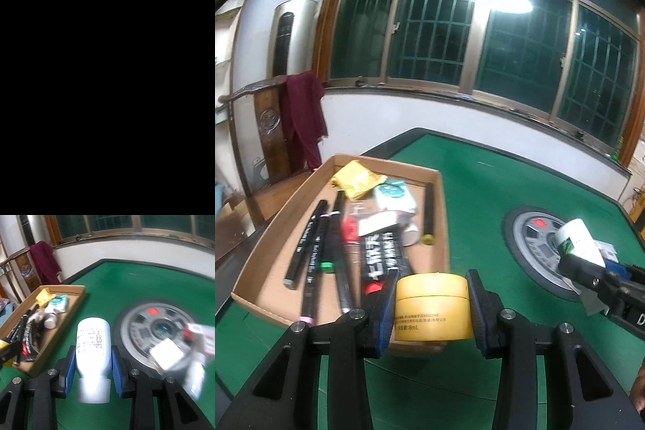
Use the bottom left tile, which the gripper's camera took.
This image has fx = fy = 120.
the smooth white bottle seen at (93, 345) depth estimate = 10.2 cm
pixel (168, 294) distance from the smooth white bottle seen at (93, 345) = 32.2 cm
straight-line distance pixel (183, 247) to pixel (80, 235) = 126.8 cm
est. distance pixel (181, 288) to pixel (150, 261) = 91.3 cm
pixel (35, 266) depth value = 83.4 cm
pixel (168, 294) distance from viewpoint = 33.1 cm
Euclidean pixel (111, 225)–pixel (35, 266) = 103.7 cm
